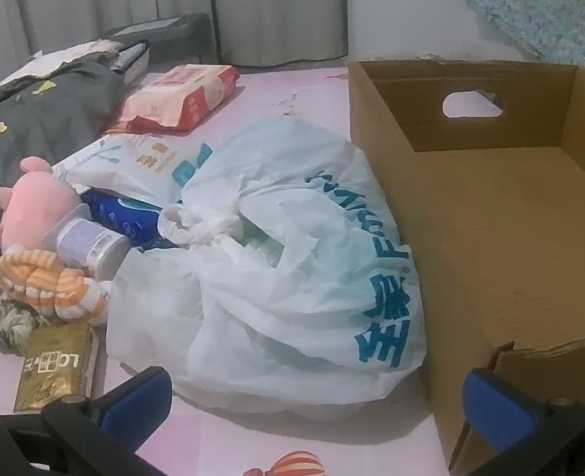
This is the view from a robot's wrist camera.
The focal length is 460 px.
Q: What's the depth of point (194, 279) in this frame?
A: About 26.3 centimeters.
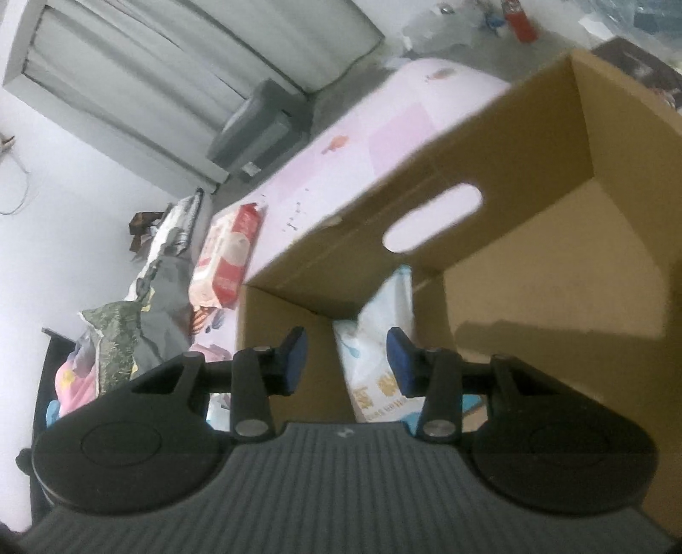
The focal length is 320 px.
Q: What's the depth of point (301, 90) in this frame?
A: About 211.2 centimeters.
